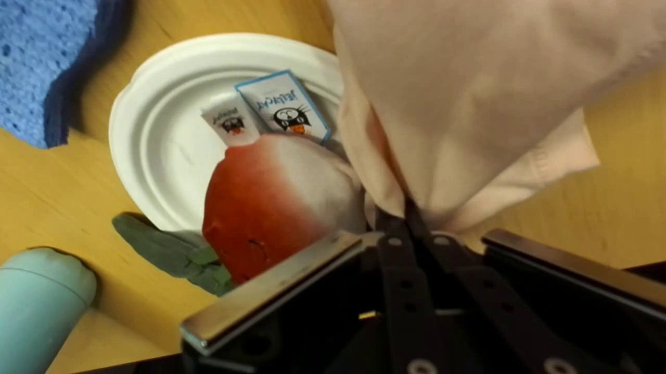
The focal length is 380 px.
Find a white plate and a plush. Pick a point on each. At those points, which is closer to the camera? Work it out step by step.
White plate: at (151, 130), depth ≈ 19.3 cm
Plush: at (271, 202), depth ≈ 15.2 cm
Depths: 15.2 < 19.3
Answer: plush
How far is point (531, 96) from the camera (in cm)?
13.0
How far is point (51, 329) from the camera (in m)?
0.279
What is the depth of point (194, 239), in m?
0.236
